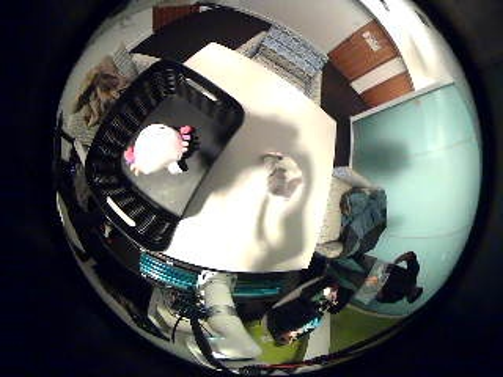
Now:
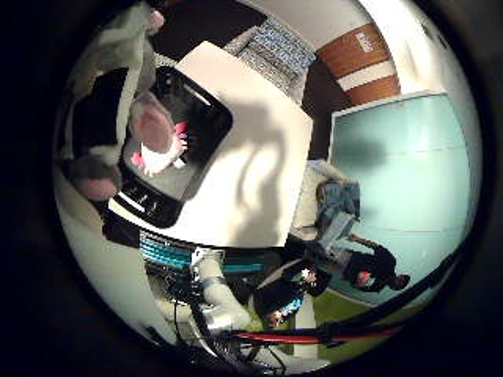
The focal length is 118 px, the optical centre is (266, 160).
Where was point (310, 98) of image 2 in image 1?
[327, 102]
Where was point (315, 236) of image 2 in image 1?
[339, 252]
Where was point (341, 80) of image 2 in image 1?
[355, 83]
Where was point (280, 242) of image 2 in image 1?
[304, 265]
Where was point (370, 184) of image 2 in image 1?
[395, 190]
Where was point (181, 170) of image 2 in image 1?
[183, 180]
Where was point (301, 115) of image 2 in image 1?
[322, 116]
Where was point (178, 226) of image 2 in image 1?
[180, 246]
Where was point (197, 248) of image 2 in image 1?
[203, 272]
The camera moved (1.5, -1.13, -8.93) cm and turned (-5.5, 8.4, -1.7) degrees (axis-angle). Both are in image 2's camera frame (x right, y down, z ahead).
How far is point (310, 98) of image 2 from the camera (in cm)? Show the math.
Same point in image 1: (327, 102)
Lens distortion: too large to triangulate
Estimated depth ~ 222.0 cm
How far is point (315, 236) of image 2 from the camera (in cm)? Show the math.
Same point in image 1: (339, 252)
Lens distortion: too large to triangulate
Estimated depth ~ 100.3 cm
